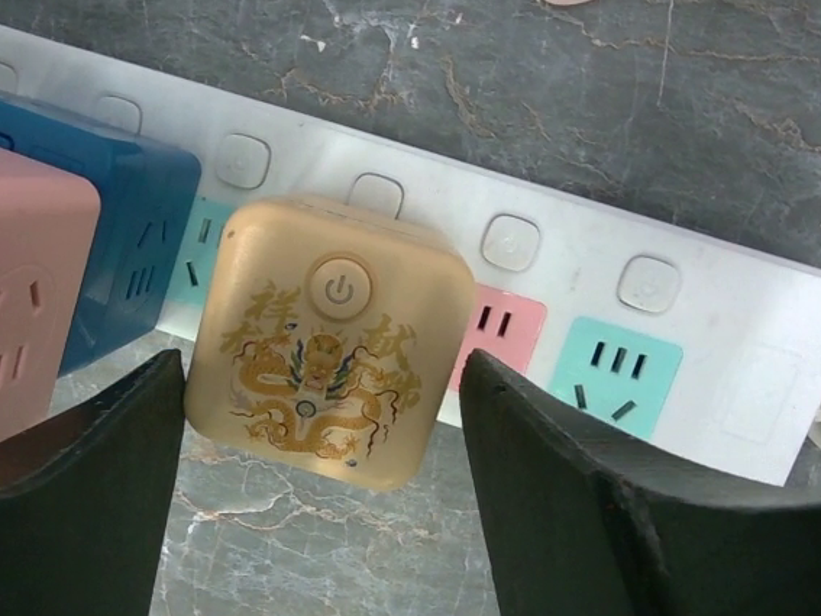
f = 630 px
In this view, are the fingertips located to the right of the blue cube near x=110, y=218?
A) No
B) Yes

B

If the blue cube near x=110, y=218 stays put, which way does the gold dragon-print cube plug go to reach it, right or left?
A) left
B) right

A

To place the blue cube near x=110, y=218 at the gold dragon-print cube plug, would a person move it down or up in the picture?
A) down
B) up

A

